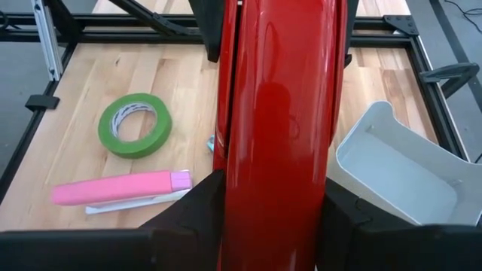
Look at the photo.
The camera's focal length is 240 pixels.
1. To pick up the green tape roll @ (138, 102), how wide is it across (mm)? Just the number.
121
2. How far off is the green tape roll @ (138, 102) from whoever took this picture (mm)? Just the number.
443
